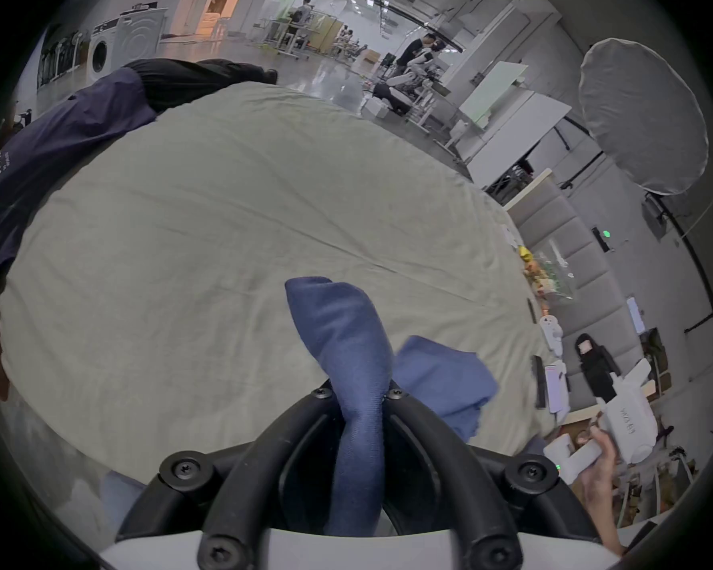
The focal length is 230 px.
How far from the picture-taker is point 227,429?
182 millimetres

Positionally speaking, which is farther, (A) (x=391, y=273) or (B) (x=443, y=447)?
(A) (x=391, y=273)

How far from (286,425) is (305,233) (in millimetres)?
317

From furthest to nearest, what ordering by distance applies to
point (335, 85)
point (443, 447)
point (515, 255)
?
point (335, 85)
point (515, 255)
point (443, 447)

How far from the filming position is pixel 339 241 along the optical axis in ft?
1.237

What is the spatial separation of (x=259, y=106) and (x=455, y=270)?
0.727 m

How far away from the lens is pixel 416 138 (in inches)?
107.33

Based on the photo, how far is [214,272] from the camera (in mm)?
253

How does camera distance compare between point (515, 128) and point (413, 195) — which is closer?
point (413, 195)

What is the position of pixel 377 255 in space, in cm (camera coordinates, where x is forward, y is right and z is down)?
(40.5, 3.8, -5.2)

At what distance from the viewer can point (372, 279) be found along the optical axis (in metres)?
0.371

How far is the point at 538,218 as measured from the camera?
895 millimetres

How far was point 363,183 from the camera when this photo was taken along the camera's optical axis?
1.662 feet

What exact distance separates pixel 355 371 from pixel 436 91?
169.58 inches

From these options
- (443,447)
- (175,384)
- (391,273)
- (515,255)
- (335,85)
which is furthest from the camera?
(335,85)

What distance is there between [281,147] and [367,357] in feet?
1.683

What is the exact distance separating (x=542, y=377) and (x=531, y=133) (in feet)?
9.478

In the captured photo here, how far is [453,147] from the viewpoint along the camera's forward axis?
135.12 inches

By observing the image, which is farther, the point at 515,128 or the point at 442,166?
the point at 515,128

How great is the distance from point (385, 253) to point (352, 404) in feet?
1.150

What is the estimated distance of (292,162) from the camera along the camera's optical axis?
0.425 metres

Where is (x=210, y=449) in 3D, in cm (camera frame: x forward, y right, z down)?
(16.2, -15.0, 16.8)

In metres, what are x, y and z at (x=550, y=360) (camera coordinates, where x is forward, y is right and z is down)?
(0.591, 0.692, 0.276)
